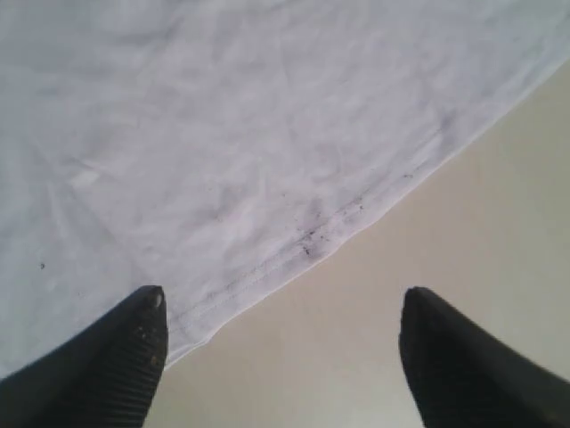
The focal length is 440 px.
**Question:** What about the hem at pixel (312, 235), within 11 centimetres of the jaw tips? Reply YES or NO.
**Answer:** NO

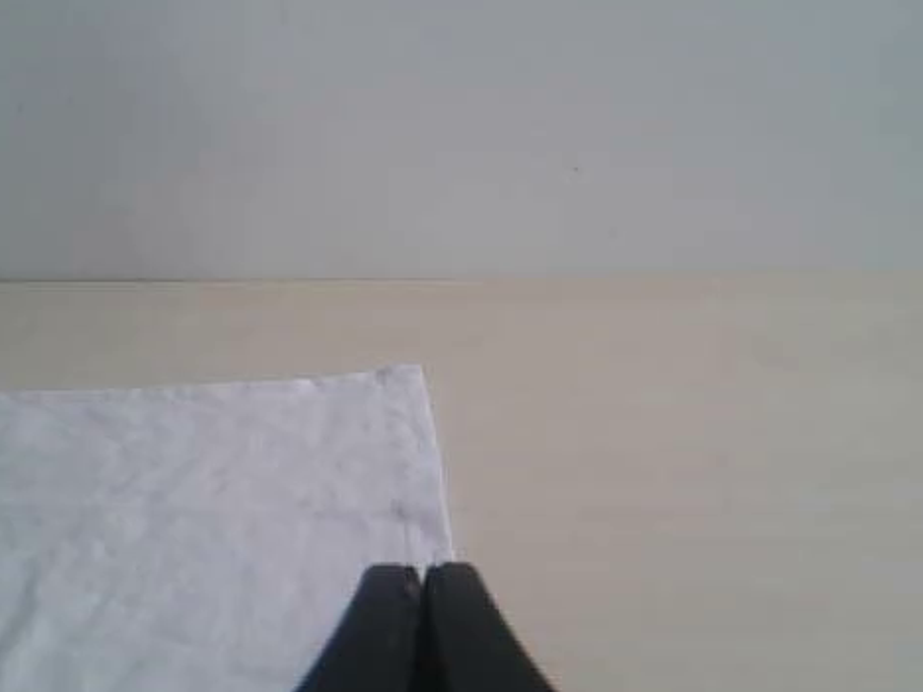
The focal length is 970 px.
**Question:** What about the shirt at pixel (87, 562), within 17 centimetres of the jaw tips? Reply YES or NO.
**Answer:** NO

